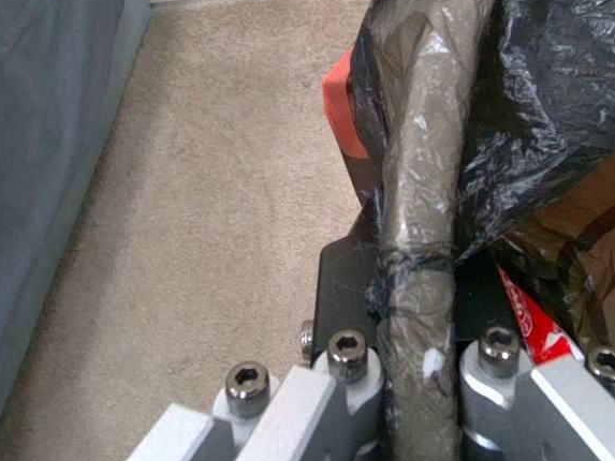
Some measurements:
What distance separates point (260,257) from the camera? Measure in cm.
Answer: 66.9 cm
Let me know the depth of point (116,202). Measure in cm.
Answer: 76.0 cm
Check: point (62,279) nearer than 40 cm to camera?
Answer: no
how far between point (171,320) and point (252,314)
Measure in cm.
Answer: 10.0 cm
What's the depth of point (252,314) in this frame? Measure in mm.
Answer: 631 mm
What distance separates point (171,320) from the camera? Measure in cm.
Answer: 64.9 cm
